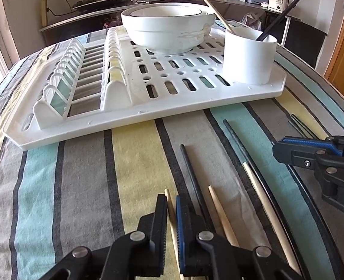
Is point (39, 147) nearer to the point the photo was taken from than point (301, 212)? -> No
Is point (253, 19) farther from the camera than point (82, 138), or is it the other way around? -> Point (253, 19)
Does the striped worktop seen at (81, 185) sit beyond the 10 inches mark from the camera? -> No
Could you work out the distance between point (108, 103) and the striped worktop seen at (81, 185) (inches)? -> About 3.3 inches
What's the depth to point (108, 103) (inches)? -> About 6.9 inches
